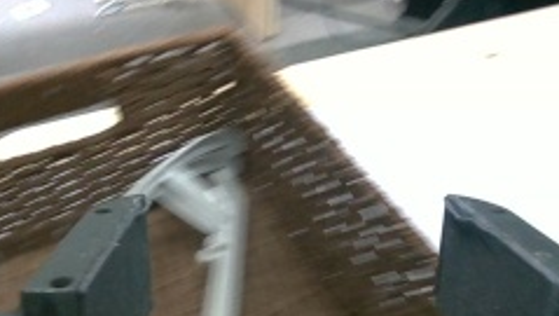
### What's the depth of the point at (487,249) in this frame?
8.7 cm

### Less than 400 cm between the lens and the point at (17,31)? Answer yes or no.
Yes

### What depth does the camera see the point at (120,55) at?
30.7 cm

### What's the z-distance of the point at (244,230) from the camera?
35.5 cm

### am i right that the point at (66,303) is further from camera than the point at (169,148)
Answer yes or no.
No

